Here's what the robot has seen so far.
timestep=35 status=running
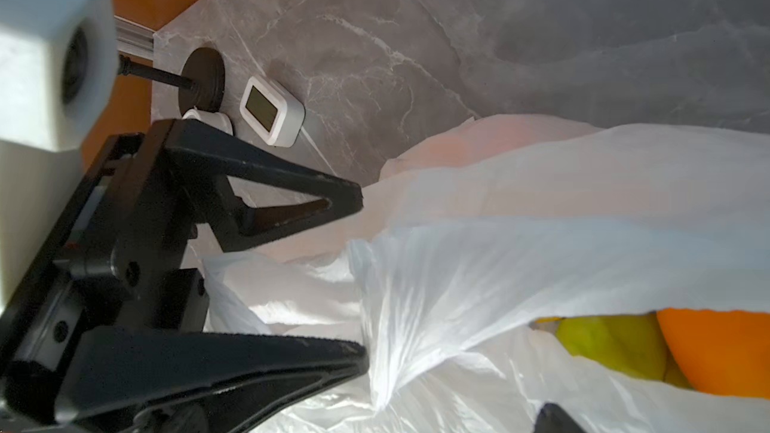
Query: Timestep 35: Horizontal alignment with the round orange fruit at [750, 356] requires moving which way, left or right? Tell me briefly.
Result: Right, no doubt.
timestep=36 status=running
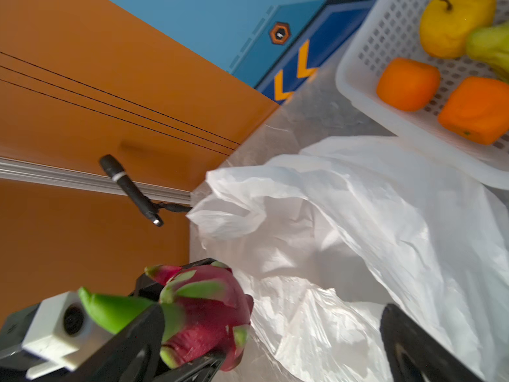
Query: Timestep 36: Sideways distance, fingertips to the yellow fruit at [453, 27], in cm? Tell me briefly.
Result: Maybe 21.8 centimetres right.
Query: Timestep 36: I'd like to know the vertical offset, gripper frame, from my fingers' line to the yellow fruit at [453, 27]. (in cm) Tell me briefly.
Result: About 13.1 centimetres up.
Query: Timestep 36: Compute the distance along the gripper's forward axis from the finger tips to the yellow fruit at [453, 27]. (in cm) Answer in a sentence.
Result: That'd be 24.7 centimetres.
